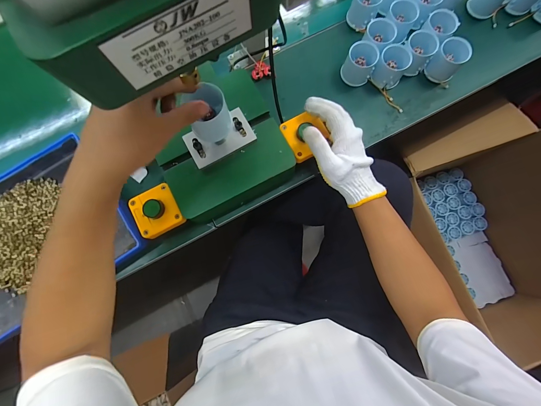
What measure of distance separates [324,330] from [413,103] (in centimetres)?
44.2

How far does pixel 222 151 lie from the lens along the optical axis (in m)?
0.398

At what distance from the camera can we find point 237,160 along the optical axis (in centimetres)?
39.8

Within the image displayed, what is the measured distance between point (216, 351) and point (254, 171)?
342 mm

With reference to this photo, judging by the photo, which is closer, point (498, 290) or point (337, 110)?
point (337, 110)

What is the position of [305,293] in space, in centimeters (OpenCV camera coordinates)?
(7.5, 19.1, 55.0)

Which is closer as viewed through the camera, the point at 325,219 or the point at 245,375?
the point at 245,375

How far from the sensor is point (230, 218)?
1.501 ft

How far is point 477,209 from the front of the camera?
1.121m

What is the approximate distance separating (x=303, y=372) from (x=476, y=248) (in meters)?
1.153

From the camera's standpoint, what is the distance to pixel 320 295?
1.744 feet

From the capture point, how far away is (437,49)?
45.4 cm

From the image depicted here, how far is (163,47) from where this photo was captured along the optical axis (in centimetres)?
13.4

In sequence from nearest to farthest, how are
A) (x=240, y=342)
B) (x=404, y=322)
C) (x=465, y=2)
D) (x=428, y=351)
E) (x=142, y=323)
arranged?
(x=428, y=351), (x=404, y=322), (x=240, y=342), (x=465, y=2), (x=142, y=323)

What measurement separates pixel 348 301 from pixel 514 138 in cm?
93.6

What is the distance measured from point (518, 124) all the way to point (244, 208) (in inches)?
40.44

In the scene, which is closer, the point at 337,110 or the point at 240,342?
the point at 337,110

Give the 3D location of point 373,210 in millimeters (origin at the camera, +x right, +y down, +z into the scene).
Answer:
(159, 12, 401)

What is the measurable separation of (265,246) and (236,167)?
0.239 m

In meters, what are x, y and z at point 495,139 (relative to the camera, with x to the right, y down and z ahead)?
(0.874, -0.247, 1.008)

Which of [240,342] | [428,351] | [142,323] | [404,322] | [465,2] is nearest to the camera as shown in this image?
[428,351]

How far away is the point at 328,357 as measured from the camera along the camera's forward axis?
1.275 feet

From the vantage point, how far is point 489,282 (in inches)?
44.19
